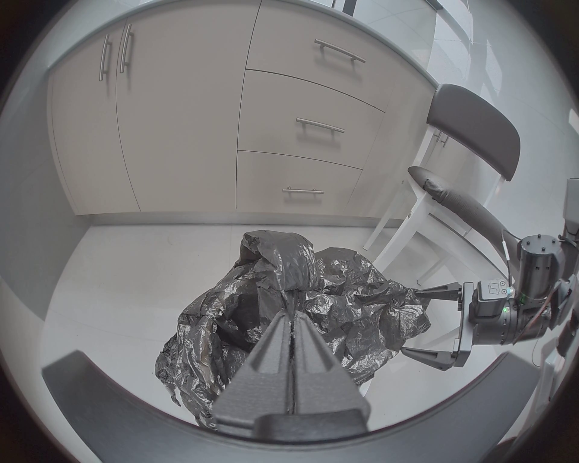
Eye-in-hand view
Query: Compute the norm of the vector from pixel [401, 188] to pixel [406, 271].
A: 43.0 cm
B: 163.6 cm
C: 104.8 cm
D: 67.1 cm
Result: A
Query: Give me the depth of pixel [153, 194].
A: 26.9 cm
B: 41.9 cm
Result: B
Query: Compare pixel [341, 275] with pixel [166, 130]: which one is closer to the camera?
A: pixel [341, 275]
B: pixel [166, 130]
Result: A
